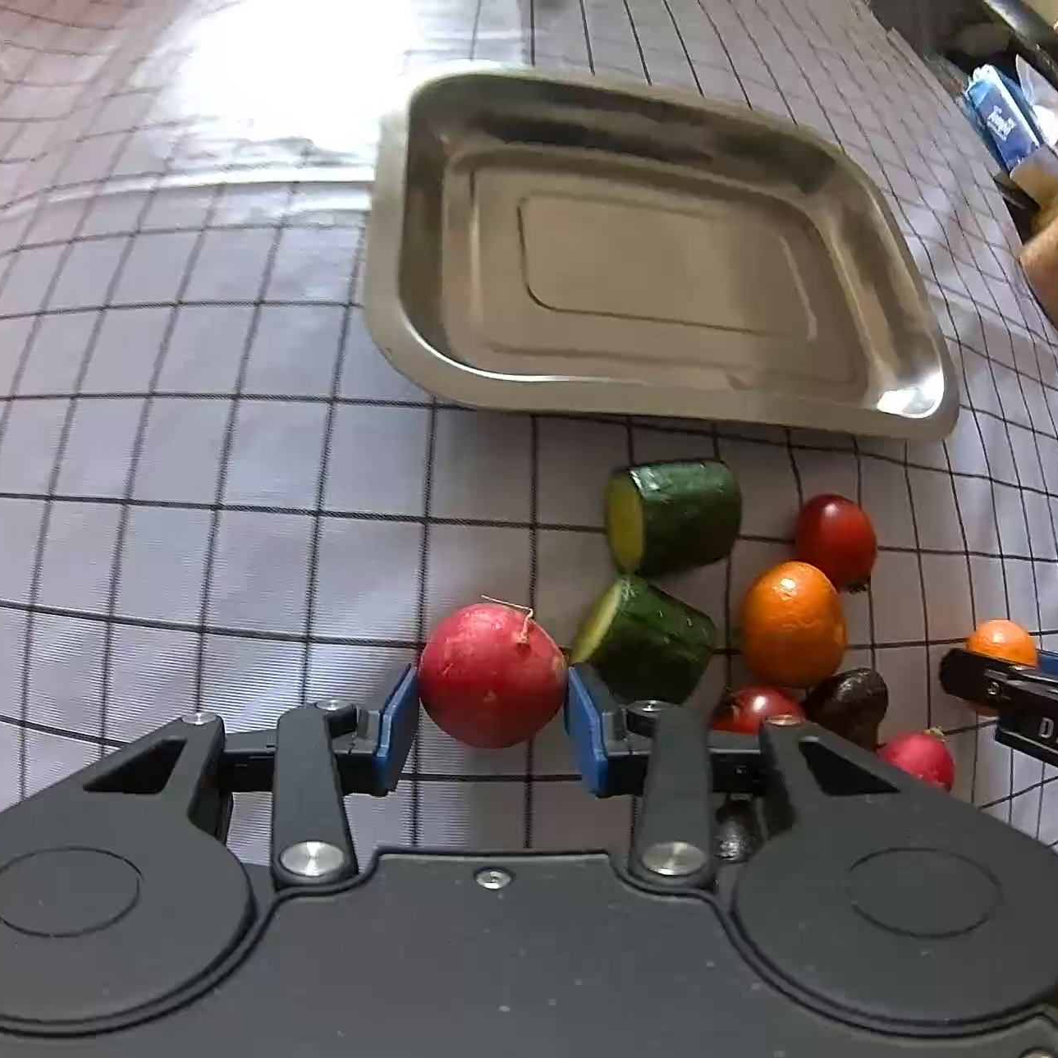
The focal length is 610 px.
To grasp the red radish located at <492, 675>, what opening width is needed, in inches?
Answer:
about 1.4 in
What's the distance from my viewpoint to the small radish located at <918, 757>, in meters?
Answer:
about 0.173 m
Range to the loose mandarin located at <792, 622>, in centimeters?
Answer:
about 17.5 cm
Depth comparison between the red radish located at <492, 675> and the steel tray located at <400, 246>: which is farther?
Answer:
the steel tray
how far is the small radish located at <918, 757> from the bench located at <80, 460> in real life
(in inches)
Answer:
about 12.8 in
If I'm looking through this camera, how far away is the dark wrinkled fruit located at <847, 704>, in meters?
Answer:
about 0.174 m
